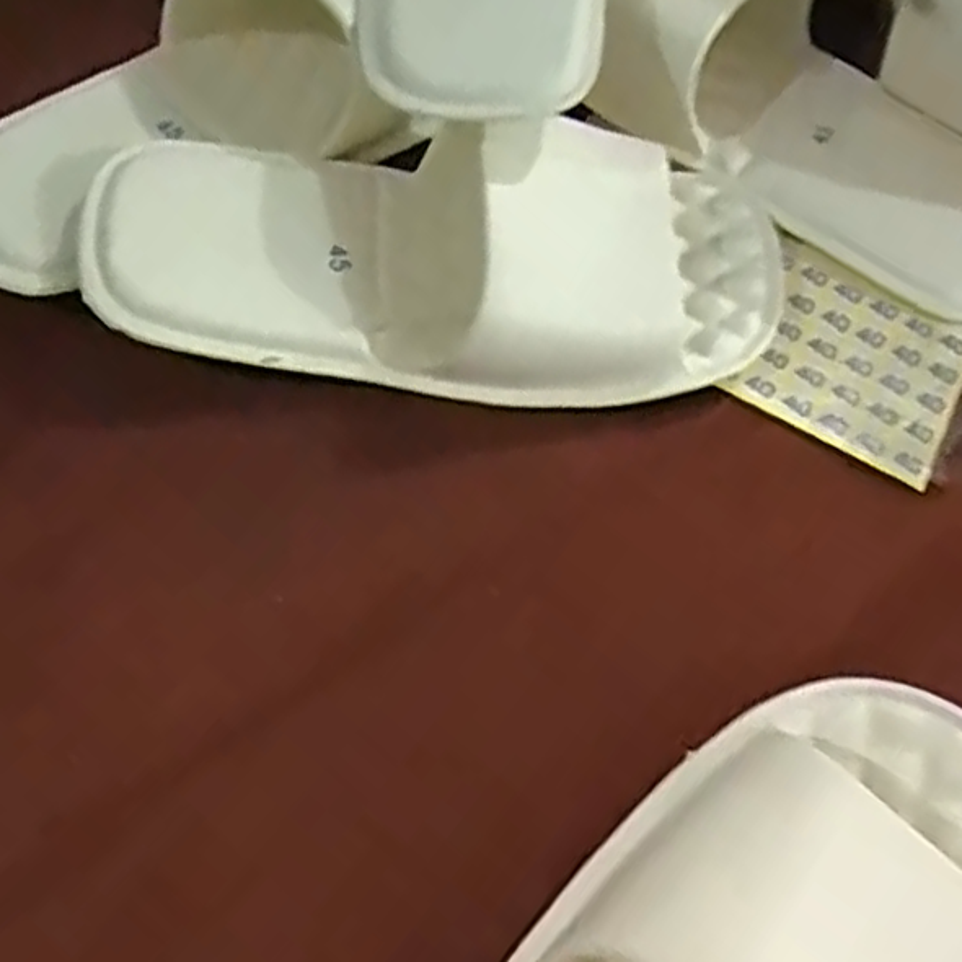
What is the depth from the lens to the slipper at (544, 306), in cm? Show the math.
Opposite edges: (79, 262), (781, 262)
Physical size parallel to the image plane ≈ 23.0 cm
Size in the image = 781 − 79 = 702 px
Focal length ≈ 1000 px
Distance from the camera = focal length × physical size ÷ size in the image = 1000 × 23.0 ÷ 702 = 32.8 cm
